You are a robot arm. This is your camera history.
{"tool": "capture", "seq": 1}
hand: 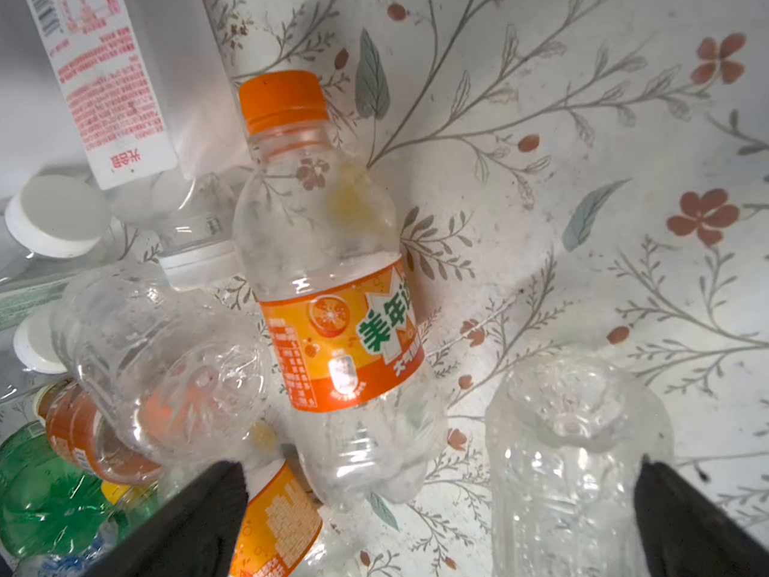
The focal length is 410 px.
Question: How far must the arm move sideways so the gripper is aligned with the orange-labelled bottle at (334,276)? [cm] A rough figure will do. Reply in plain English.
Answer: Estimate: 3 cm left.

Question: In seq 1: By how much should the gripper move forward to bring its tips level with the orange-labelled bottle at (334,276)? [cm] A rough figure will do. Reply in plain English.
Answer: 5 cm more.

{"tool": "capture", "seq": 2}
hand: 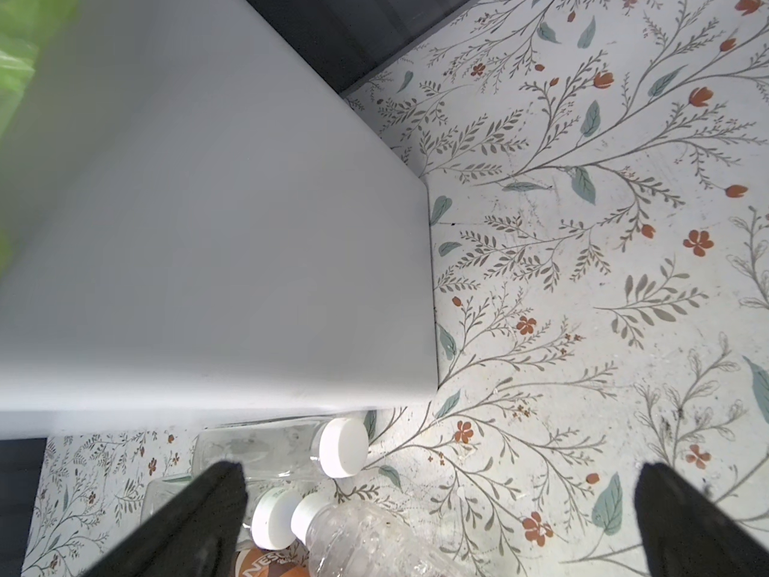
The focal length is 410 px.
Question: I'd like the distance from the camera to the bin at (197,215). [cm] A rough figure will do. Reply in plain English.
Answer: Approximately 17 cm.

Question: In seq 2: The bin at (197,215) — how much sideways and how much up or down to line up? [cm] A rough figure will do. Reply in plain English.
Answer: Go 10 cm left and 3 cm up.

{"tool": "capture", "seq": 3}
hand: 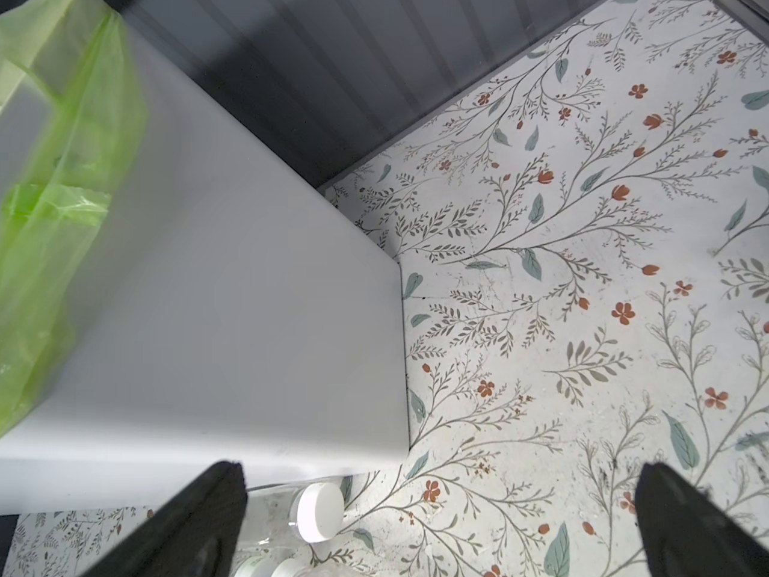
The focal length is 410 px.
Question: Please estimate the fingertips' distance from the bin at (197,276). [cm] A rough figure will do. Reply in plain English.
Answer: roughly 18 cm

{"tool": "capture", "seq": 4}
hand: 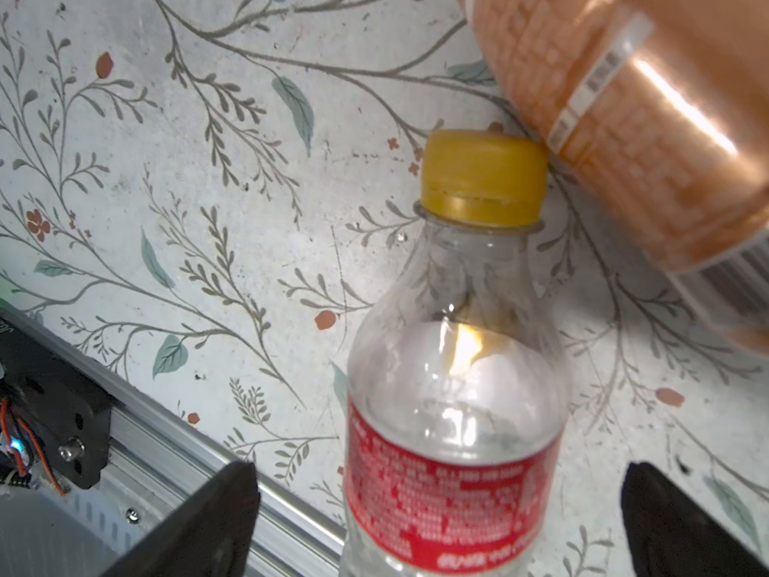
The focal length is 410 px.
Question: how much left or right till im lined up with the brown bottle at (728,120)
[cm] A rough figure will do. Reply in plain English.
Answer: That's 4 cm right.

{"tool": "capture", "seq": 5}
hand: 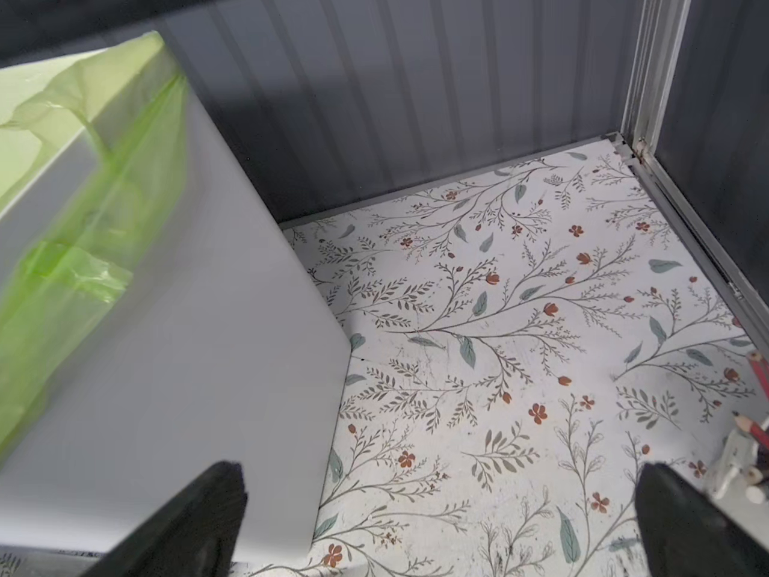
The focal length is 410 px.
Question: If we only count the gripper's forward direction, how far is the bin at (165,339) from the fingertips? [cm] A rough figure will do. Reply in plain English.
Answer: Something like 11 cm.

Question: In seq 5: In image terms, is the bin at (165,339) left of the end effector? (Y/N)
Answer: Y

